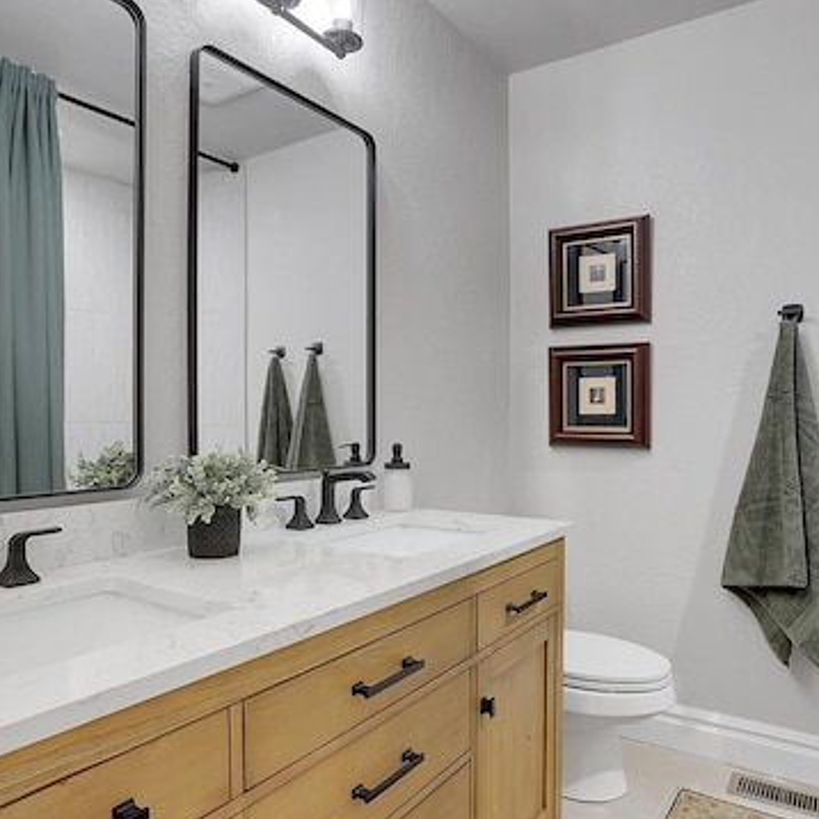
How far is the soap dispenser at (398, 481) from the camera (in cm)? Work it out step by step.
Edges: (396, 442), (396, 511)
True span ≈ 20.3 cm
Span in the image = 511 - 442 = 69 px
Focal length ≈ 720 px
Distance from the camera = focal length · true span / span in the image = 720 · 20.3 / 69 = 211.8 cm
